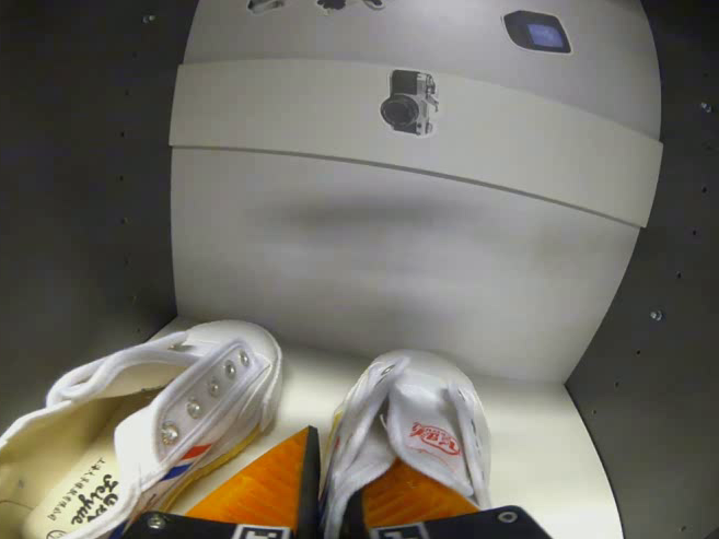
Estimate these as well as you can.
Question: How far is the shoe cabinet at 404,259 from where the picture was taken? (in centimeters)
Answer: 22.1 centimeters.

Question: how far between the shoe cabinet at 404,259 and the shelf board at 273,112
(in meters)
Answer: 0.132 meters.

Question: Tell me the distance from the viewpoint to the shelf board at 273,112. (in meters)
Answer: 0.194 meters.

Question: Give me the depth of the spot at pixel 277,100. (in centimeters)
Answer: 19.1 centimeters.

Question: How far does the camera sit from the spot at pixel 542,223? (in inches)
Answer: 7.8 inches.

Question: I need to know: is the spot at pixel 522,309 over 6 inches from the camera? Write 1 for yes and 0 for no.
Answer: 1

